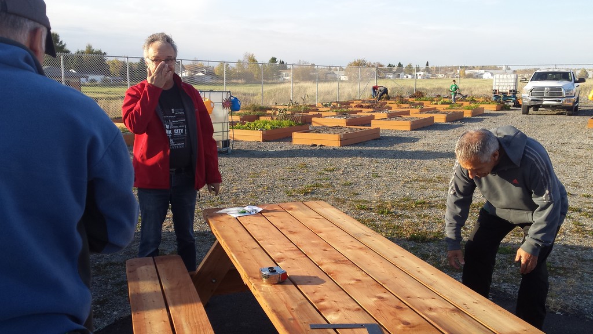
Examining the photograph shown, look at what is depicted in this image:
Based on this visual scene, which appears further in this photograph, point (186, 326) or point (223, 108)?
point (223, 108)

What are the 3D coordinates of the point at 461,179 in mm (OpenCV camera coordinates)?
(1126, 85, 3400)

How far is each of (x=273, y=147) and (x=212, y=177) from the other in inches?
317

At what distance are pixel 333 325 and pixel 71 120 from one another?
123cm

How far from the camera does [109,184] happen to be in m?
1.44

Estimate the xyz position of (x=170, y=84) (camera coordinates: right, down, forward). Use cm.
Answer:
(-89, -58, 350)

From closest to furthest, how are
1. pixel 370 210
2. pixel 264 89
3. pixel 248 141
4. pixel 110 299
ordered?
pixel 110 299 → pixel 370 210 → pixel 248 141 → pixel 264 89

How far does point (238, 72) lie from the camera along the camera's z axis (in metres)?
22.2

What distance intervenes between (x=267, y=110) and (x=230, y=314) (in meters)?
15.8

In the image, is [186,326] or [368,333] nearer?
[368,333]

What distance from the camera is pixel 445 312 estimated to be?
211 centimetres

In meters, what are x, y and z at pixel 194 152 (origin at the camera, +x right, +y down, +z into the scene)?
(-0.71, -0.10, 3.49)

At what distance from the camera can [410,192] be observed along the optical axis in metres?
7.37

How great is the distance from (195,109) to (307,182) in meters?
4.46

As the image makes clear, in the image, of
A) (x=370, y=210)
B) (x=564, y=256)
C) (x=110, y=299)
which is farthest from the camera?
(x=370, y=210)

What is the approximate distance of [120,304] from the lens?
3773mm

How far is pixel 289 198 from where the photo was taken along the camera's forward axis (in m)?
6.88

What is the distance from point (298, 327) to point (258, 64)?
21.2m

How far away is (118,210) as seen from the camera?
60.4 inches

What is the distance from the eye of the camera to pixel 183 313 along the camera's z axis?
2504mm

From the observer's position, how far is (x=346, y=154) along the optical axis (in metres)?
10.7

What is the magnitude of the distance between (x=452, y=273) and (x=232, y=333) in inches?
81.5

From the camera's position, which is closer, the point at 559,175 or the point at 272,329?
the point at 272,329
